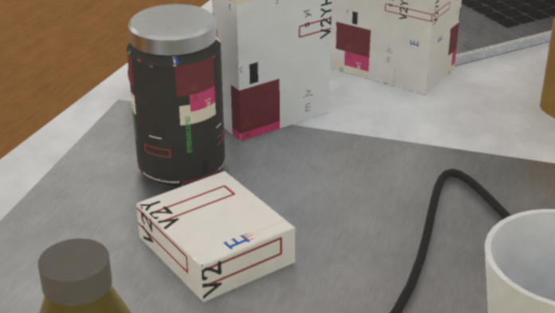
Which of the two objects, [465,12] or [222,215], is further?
[465,12]

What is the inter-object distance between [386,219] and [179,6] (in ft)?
0.697

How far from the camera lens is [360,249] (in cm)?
63.1

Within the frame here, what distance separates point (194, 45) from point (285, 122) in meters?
0.152

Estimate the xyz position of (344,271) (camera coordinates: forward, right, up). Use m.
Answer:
(0.611, 0.044, -0.074)

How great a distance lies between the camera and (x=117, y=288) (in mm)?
596

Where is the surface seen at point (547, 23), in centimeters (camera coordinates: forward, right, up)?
(92.4, 26.2, 12.9)

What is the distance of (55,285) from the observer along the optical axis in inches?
15.16

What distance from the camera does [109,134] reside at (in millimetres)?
766

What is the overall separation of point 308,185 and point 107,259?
31.9 cm

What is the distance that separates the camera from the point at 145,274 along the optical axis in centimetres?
60.9

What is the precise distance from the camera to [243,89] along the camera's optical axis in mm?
733

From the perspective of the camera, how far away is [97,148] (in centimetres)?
74.6

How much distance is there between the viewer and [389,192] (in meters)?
0.691

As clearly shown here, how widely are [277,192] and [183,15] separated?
14.5cm

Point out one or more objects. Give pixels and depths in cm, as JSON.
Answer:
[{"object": "box", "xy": [215, 235], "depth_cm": 59.6}, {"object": "jar", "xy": [176, 93], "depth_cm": 65.3}]
